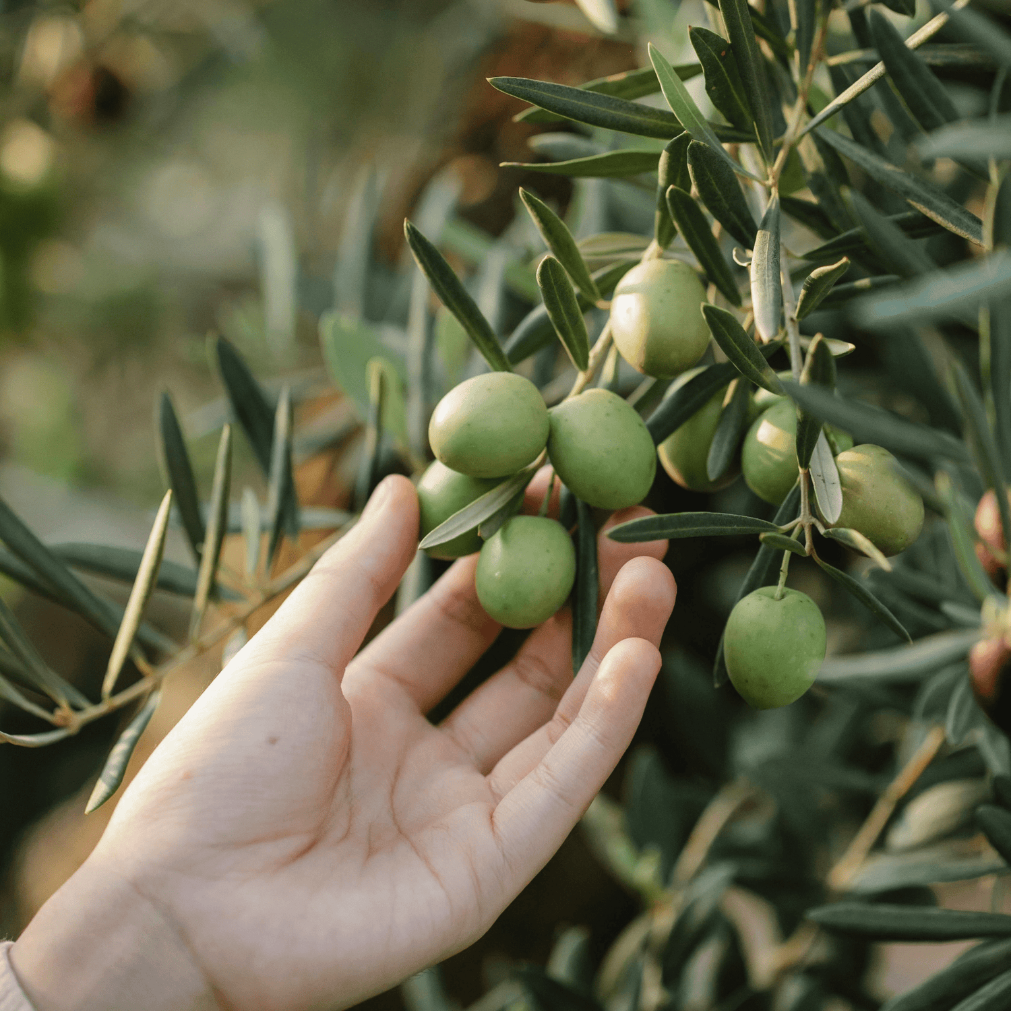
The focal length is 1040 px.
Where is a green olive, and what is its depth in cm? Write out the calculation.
Pixel: (774, 646)
Endpoints: (762, 708), (784, 588)
Span in pixels = √((784 − 762)² + (708 − 588)²) = 122 px
Real span ≈ 2.5 cm
Depth = focal length × real span ÷ span in pixels = 1040 × 2.5 ÷ 122 = 21.3 cm
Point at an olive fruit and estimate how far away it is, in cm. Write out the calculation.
Pixel: (602, 450)
Endpoints: (571, 398), (634, 505)
Span in pixels = √((634 − 571)² + (505 − 398)²) = 124 px
Real span ≈ 2.7 cm
Depth = focal length × real span ÷ span in pixels = 1040 × 2.7 ÷ 124 = 22.6 cm
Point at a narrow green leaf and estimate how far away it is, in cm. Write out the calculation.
Pixel: (213, 530)
Endpoints: (195, 637), (230, 424)
Span in pixels = √((230 − 195)² + (637 − 424)²) = 216 px
Real span ≈ 5.5 cm
Depth = focal length × real span ÷ span in pixels = 1040 × 5.5 ÷ 216 = 26.5 cm
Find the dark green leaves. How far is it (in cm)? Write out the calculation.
Pixel: (592, 107)
Endpoints: (488, 81), (681, 129)
Span in pixels = √((681 − 488)² + (129 − 81)²) = 199 px
Real span ≈ 4.1 cm
Depth = focal length × real span ÷ span in pixels = 1040 × 4.1 ÷ 199 = 21.4 cm
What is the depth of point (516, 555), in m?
0.236
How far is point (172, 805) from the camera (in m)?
0.262
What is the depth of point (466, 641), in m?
0.341
